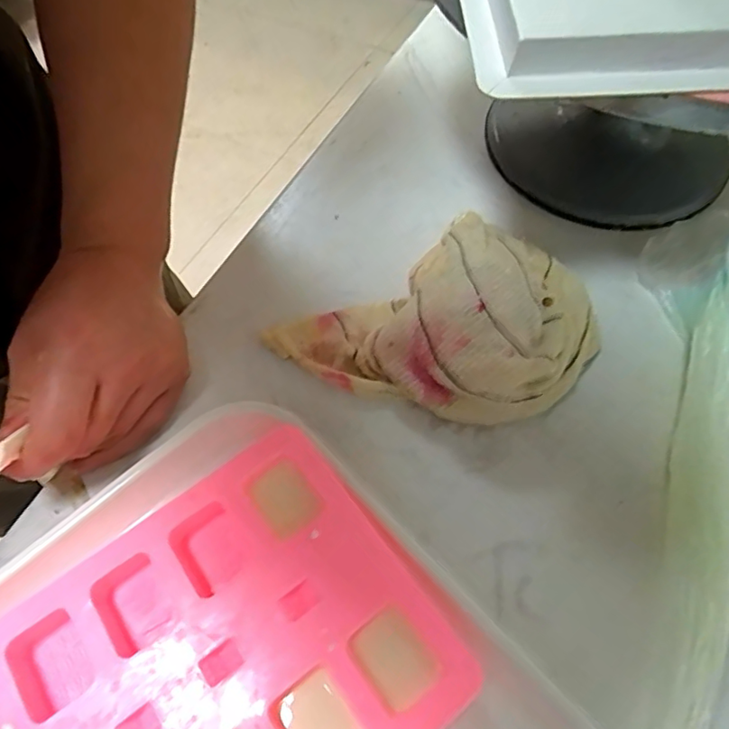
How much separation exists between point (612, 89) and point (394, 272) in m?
0.162

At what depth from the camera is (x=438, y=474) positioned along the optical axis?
0.299 metres

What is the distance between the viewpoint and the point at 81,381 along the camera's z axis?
0.843 ft

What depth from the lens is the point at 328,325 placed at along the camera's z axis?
33.9cm

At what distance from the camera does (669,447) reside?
30.1 centimetres

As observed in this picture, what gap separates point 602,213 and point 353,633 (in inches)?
12.42

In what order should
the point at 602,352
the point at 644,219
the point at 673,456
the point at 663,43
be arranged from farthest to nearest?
1. the point at 644,219
2. the point at 602,352
3. the point at 673,456
4. the point at 663,43

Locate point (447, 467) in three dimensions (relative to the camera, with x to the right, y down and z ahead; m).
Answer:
(0.046, 0.056, 0.302)

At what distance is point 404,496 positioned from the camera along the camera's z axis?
0.285 metres

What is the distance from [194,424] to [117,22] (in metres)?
0.223

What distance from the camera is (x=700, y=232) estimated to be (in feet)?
1.141

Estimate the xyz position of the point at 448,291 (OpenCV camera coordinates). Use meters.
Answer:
(0.045, -0.039, 0.298)

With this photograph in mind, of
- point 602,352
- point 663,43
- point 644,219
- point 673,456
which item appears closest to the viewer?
point 663,43

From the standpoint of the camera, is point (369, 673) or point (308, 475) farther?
point (308, 475)

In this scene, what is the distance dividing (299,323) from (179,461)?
0.109m

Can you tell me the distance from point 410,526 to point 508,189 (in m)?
0.260

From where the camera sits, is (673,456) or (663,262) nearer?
(673,456)

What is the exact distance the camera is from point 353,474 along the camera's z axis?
0.280 m

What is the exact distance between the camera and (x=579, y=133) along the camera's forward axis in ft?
1.279

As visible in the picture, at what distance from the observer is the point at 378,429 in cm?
31.2

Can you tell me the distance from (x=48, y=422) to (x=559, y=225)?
0.337 metres

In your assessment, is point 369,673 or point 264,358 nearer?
point 369,673

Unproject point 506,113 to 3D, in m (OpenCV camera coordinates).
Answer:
(0.108, -0.192, 0.422)
